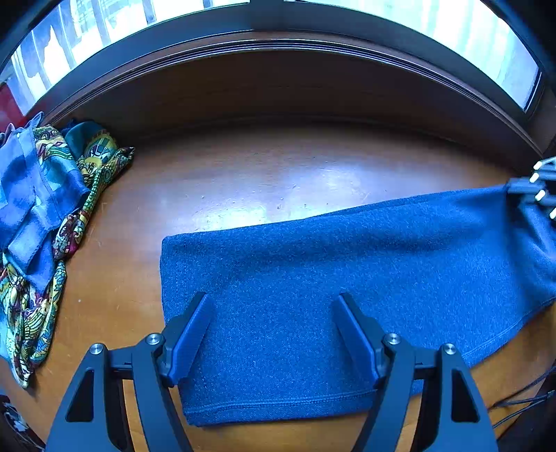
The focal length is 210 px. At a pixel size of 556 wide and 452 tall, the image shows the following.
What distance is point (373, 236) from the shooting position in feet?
0.44

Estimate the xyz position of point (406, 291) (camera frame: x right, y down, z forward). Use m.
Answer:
(0.092, 0.039, 0.126)

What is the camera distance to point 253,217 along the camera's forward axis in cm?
16.1

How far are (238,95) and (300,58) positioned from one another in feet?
0.25

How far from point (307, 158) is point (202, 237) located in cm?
12.0

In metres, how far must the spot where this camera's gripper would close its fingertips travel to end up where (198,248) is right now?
0.06

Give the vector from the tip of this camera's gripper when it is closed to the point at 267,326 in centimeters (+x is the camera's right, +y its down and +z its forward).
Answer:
(-0.4, 1.8, -1.4)

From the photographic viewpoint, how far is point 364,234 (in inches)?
5.26

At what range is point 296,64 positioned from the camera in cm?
16.1

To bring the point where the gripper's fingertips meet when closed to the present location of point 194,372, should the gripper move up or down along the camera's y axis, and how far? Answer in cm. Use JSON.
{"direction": "down", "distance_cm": 4.7}

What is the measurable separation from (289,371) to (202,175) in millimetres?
171

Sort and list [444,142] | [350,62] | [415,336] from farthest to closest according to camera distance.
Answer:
[444,142], [350,62], [415,336]

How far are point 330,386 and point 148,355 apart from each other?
0.10 metres

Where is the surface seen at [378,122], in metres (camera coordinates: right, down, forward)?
(0.129, -0.141, 0.218)

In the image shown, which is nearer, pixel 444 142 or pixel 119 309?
pixel 119 309

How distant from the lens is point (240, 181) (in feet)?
0.58

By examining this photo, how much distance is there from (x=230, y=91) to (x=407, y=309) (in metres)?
0.25

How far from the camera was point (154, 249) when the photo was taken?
0.15 metres

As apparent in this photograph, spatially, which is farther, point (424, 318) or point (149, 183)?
point (149, 183)

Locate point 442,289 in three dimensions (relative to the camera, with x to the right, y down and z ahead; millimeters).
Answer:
(129, 41, 125)

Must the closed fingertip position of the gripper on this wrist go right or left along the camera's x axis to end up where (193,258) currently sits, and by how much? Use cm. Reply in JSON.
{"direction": "left", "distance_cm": 5.4}

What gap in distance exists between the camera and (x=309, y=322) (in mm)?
118

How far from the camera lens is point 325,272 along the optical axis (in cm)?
13.2

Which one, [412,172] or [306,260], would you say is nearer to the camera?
[306,260]

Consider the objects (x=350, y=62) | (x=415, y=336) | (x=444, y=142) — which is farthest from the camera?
(x=444, y=142)

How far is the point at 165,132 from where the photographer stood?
21.8 cm

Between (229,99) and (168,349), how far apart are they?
23.0cm
